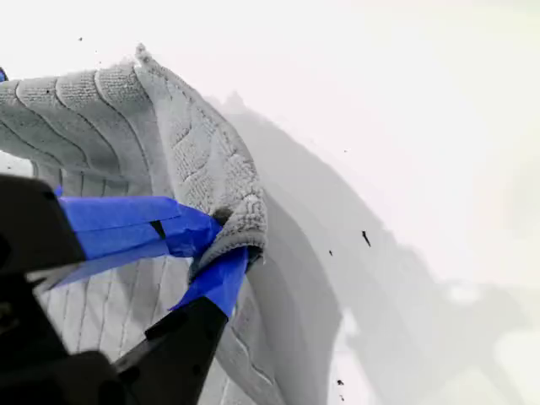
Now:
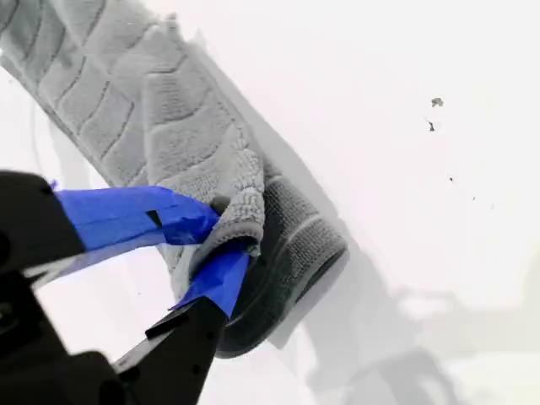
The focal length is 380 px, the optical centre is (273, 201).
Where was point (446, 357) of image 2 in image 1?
out of view
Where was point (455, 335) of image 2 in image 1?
out of view
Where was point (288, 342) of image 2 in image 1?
out of view
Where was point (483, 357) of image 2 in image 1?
out of view
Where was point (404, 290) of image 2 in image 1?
out of view
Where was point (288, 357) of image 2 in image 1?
out of view
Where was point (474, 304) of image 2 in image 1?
out of view
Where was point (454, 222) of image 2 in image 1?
out of view
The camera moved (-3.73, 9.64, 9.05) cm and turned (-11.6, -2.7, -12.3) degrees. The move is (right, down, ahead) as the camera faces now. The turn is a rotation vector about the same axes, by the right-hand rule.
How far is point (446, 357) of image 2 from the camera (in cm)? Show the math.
In image 1: out of view, so can't triangulate
Depth ~ 16.0 cm
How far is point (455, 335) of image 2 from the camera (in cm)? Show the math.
In image 1: out of view, so can't triangulate
Depth ~ 15.7 cm
